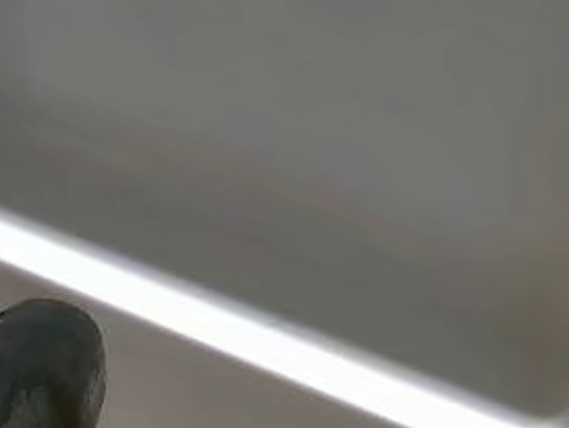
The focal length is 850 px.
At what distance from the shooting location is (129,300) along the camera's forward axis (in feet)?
1.052

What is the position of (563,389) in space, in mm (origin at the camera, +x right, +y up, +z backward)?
(94, -59, -273)

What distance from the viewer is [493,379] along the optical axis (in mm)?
287

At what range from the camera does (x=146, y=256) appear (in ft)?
1.122

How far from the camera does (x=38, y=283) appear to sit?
33.2cm

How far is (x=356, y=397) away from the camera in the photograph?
28.9 centimetres

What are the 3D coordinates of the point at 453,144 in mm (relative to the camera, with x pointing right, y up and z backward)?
(55, 22, -272)

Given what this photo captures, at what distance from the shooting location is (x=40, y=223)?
1.168 ft

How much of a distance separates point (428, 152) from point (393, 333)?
6.9cm

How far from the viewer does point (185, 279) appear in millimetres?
332

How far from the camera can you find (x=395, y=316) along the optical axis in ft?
0.995

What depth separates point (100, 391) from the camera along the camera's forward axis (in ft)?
0.338

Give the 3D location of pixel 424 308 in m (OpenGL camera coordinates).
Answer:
(0.051, -0.034, -0.300)
